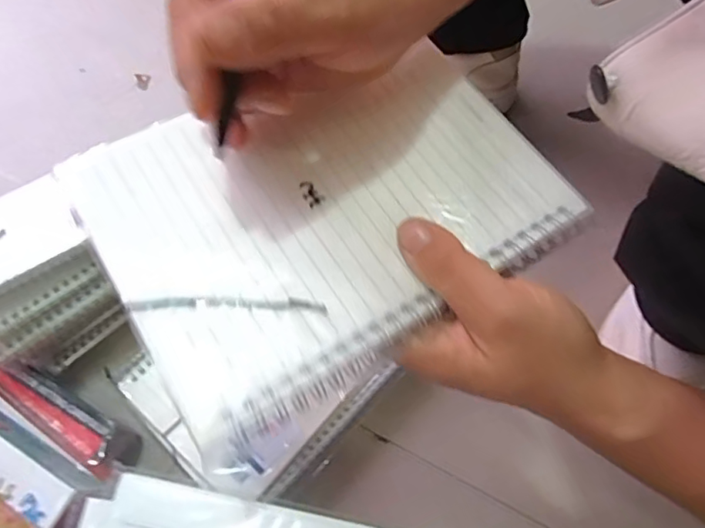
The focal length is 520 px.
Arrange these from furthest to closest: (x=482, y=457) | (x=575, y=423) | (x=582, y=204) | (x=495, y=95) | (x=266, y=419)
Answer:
1. (x=495, y=95)
2. (x=482, y=457)
3. (x=582, y=204)
4. (x=575, y=423)
5. (x=266, y=419)

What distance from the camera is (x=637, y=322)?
0.46 metres

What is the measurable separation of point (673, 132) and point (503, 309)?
8.9cm

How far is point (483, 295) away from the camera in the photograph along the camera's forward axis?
0.21m

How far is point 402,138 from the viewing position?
10.50 inches

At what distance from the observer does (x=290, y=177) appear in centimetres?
24.6

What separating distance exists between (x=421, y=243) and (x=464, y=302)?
0.108 ft

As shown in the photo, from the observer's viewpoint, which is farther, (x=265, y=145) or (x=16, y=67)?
(x=16, y=67)

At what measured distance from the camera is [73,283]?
0.41 m

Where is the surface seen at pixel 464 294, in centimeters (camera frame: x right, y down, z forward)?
(4.5, 1.2, 21.2)

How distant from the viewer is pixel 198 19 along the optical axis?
0.546 ft

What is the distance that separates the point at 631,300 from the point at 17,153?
0.63m

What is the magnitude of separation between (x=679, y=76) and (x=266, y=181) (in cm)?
17.1

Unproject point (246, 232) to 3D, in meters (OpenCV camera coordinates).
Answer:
(-0.047, -0.014, 0.232)

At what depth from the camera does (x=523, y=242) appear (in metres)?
0.24

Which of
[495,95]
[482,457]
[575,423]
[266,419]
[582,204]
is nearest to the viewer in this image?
[266,419]

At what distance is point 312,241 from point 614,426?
15.0 centimetres

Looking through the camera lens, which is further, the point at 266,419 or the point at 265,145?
the point at 265,145

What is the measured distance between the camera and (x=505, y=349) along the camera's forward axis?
20.9cm

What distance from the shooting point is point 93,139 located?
57.4cm

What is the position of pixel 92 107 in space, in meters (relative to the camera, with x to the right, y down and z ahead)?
(-0.295, -0.177, 0.584)

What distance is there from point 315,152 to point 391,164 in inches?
1.48

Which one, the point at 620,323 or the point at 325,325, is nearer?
the point at 325,325
